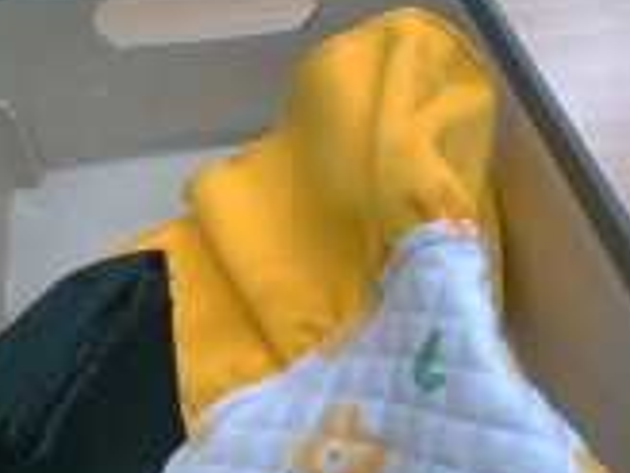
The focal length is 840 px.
<question>At which pixel can you see a bundled cloth, and how far away, in m? Write N/A for anything that's not in the picture.</question>
<answer>(355,367), 0.226m</answer>
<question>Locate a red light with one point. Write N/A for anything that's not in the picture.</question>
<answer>N/A</answer>
